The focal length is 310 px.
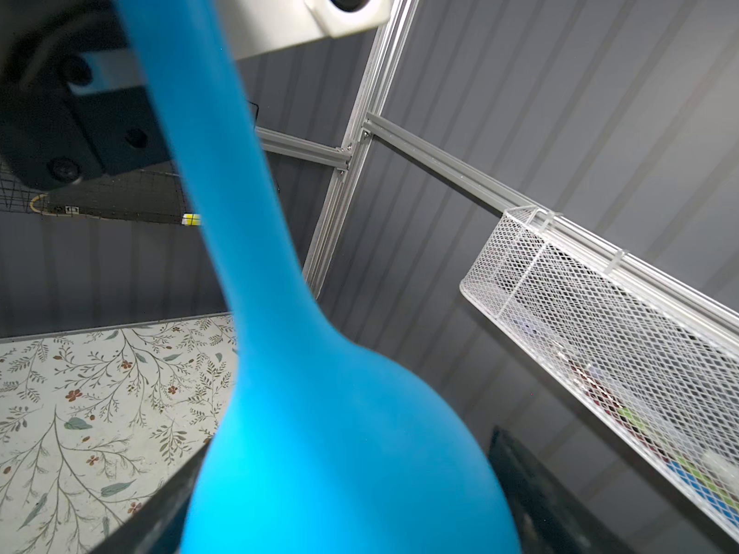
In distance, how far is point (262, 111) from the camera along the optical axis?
0.575m

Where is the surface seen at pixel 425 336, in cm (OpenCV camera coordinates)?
(10.8, 10.8, 60.7)

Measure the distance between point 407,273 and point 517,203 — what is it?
25.0 centimetres

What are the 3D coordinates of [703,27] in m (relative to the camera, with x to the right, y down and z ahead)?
(0.346, -0.241, 0.319)

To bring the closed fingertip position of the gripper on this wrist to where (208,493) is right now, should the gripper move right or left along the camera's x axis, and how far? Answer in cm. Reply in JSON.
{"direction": "left", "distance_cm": 2.7}

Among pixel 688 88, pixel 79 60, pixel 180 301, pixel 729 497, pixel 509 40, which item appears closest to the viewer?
pixel 79 60

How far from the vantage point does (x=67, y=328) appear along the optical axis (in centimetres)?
57.8

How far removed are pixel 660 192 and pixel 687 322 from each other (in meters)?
0.136

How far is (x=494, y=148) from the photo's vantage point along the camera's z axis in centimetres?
49.3

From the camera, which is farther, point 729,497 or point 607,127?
point 607,127

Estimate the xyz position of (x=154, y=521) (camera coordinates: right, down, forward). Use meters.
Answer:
(-0.043, 0.045, 0.062)

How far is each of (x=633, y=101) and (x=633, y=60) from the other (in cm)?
4.5

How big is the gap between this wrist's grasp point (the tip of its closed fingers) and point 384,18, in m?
0.153

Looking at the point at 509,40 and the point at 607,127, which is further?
the point at 509,40

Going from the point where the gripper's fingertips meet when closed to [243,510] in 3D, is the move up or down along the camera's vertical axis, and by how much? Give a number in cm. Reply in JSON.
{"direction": "up", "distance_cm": 1.7}

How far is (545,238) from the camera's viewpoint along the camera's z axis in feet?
1.040

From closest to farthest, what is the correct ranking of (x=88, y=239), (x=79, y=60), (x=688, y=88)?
(x=79, y=60)
(x=688, y=88)
(x=88, y=239)

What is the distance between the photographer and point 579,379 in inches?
12.48

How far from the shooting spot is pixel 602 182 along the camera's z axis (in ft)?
1.275

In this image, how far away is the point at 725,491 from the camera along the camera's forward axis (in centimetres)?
25.8

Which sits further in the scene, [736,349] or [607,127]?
[607,127]

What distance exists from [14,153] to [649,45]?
541mm

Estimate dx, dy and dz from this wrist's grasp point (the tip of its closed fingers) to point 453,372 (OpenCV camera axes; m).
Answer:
(0.151, 0.112, 0.467)

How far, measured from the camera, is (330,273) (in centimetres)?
84.1

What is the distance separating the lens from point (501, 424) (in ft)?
1.635

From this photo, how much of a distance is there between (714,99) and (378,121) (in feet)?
1.609

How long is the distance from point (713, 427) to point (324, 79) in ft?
2.328
